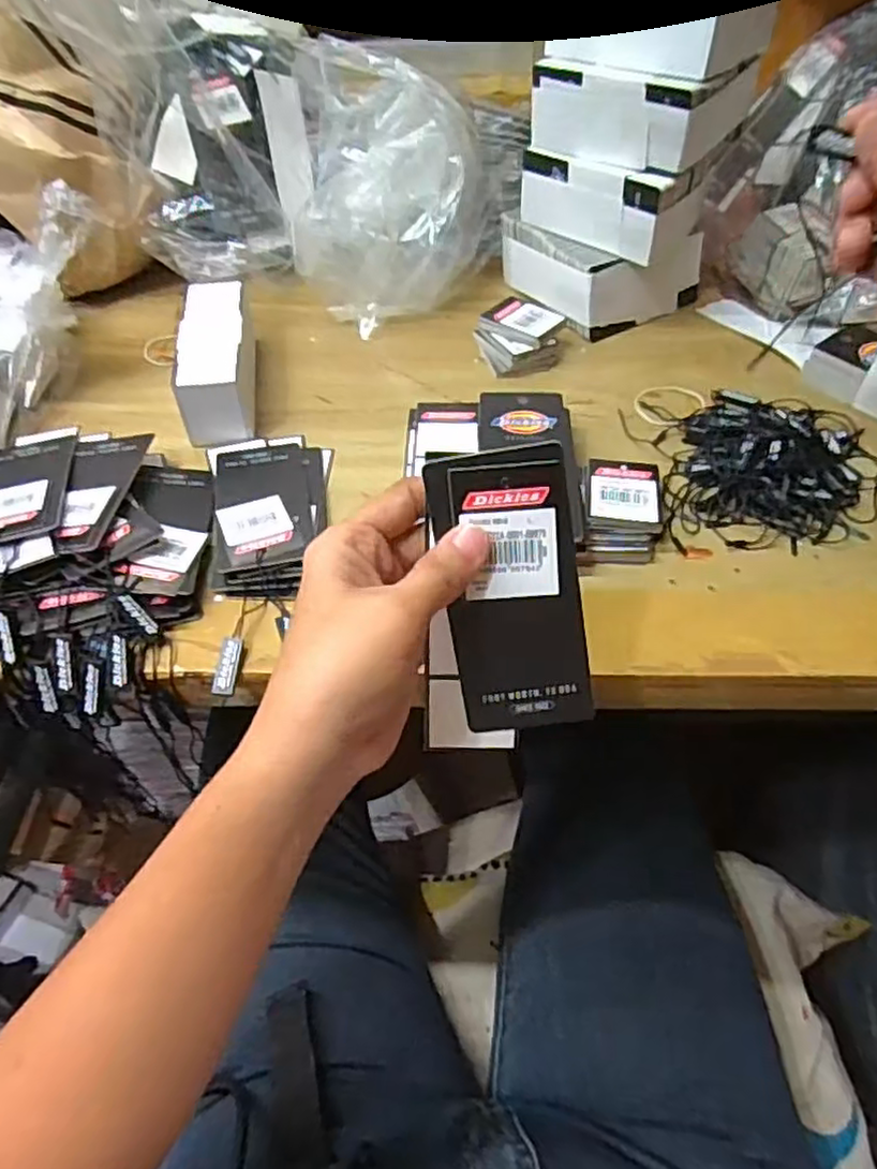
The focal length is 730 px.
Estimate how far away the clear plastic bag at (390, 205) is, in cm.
53.1
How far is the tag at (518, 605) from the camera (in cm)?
27.0
